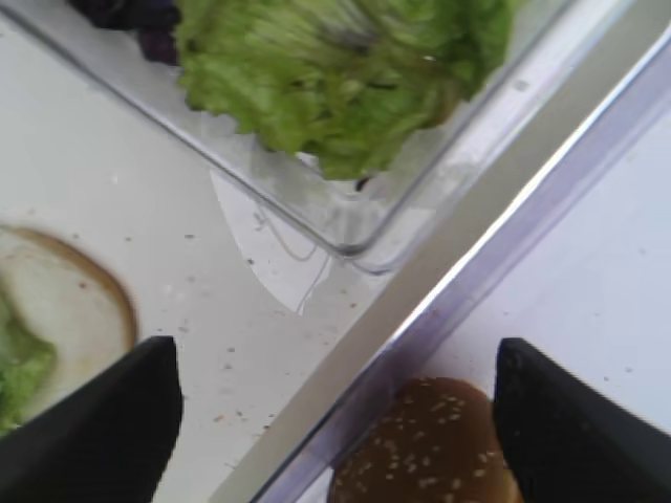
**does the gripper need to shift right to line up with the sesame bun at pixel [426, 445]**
yep

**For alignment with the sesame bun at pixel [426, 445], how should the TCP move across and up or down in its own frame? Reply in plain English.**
The alignment correction needed for the sesame bun at pixel [426, 445] in the gripper frame is 2.9 centimetres to the right and 5.3 centimetres down.

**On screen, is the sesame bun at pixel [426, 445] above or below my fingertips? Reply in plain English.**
The sesame bun at pixel [426, 445] appears below the fingertips in the picture.

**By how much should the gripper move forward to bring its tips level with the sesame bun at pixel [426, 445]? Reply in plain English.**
In the pointing direction, the distance still to close between the jaws and the sesame bun at pixel [426, 445] is 3.4 centimetres.

